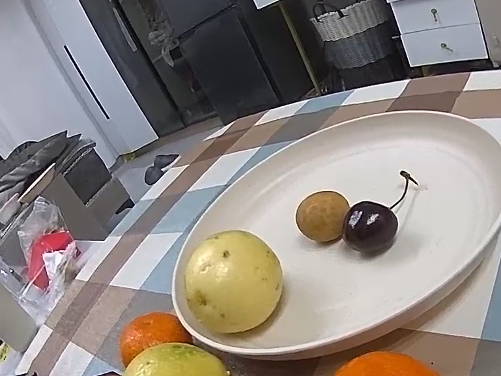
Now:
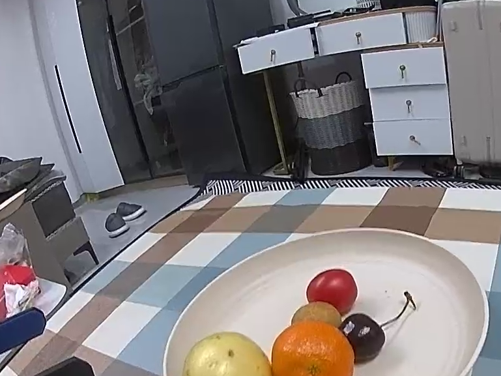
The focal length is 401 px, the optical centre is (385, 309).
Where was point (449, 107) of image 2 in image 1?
[476, 11]
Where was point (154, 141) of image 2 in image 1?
[181, 91]
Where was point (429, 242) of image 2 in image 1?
[446, 116]
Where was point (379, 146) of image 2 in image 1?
[411, 58]
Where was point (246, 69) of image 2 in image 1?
[260, 4]
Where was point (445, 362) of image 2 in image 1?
[472, 236]
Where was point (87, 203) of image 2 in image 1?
[124, 164]
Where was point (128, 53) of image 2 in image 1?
[137, 15]
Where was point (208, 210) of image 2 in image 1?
[229, 134]
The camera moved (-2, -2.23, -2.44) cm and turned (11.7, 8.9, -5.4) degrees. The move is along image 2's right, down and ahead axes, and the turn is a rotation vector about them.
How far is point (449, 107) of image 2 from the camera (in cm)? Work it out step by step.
Same point in image 1: (476, 11)
Lens distortion: too large to triangulate
Depth by eye ≈ 145.2 cm
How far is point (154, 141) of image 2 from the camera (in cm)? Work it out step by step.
Same point in image 1: (181, 91)
Lens distortion: too large to triangulate
Depth by eye ≈ 216.6 cm
